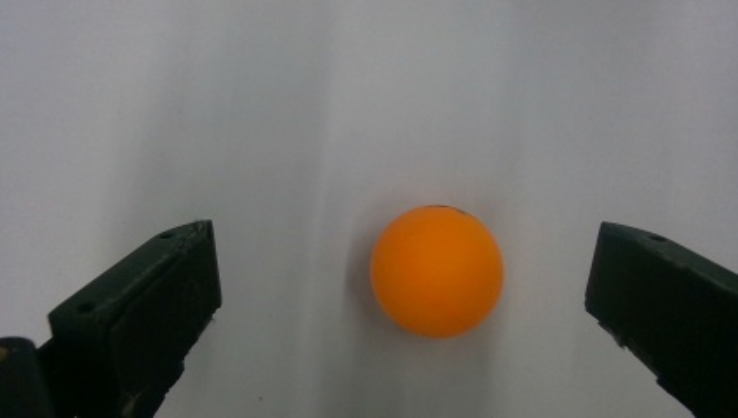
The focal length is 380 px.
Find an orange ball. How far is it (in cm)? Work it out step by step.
Pixel: (437, 256)
Opposite edges: (371, 271), (502, 271)
Size in the image = 502 - 371 = 131 px
Actual size ≈ 3.8 cm
Depth = focal length * actual size / size in the image = 380 * 3.8 / 131 = 11.0 cm
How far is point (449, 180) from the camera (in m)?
0.142
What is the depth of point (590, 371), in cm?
13.3
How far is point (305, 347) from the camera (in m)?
0.142
